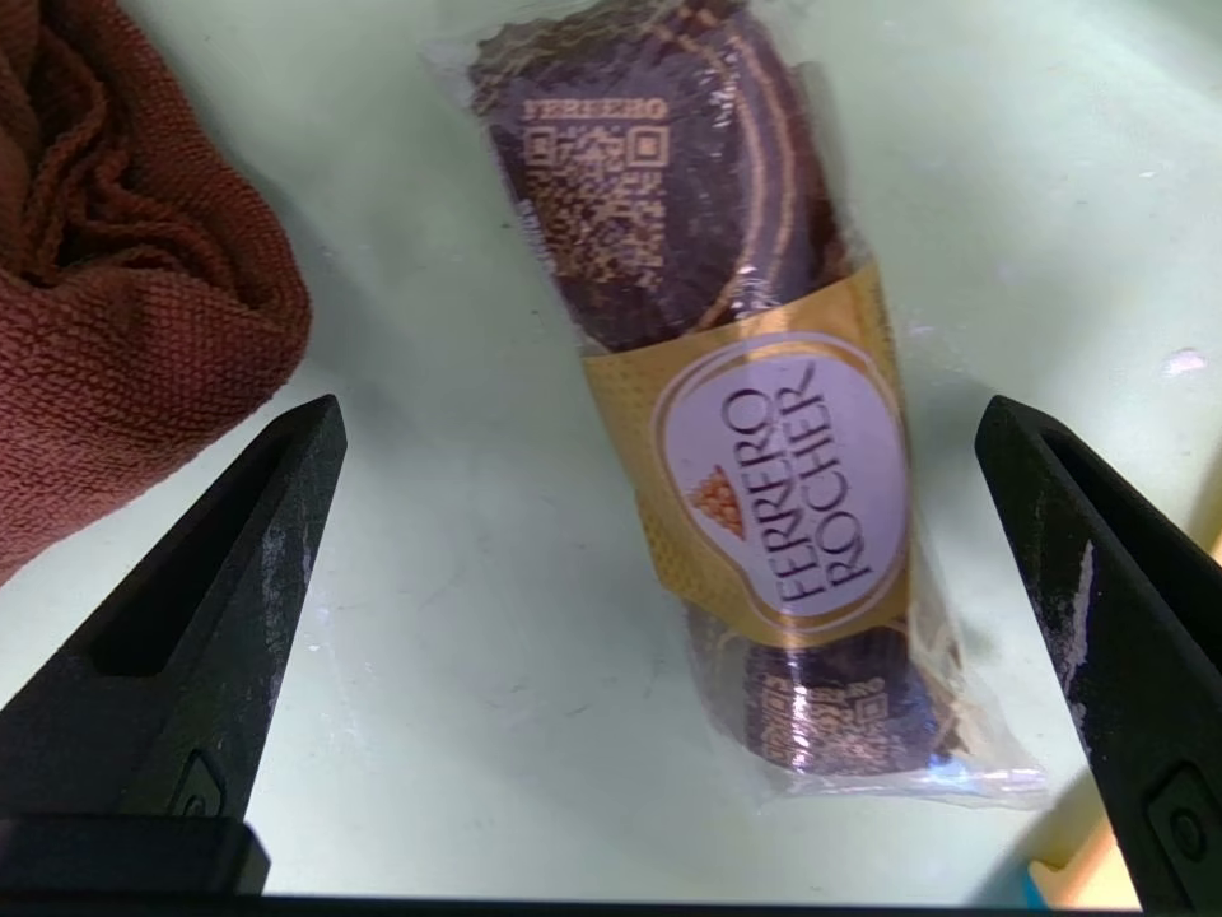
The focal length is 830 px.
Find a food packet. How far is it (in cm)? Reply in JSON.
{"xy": [633, 99], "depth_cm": 9.0}
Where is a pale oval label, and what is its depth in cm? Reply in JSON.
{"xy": [774, 415], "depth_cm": 9.5}
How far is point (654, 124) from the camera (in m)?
0.090
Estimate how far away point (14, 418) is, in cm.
8.8
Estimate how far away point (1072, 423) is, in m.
0.127
